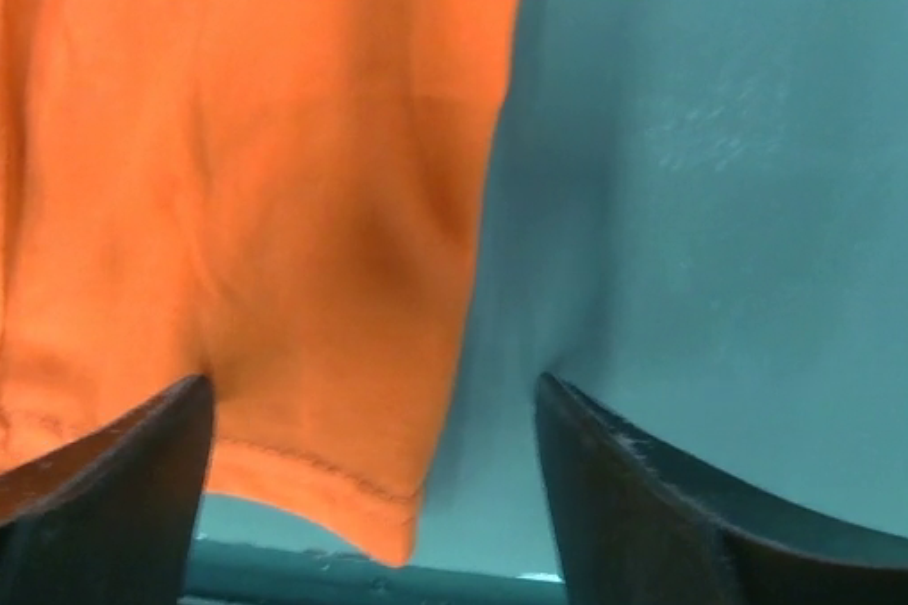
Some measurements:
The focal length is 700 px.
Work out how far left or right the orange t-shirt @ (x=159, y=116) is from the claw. left by 4.2 cm
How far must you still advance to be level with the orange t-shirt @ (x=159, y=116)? 3.5 cm
